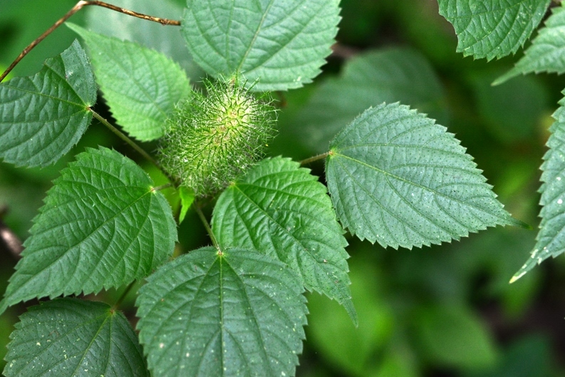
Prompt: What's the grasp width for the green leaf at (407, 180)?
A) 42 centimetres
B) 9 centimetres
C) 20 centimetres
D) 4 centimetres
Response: D

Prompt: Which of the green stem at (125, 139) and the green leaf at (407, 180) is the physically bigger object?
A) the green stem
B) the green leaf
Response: B

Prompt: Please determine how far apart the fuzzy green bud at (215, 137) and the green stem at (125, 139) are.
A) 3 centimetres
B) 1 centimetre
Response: A

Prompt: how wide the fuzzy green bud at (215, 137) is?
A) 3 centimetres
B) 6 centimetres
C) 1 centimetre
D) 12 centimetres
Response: A

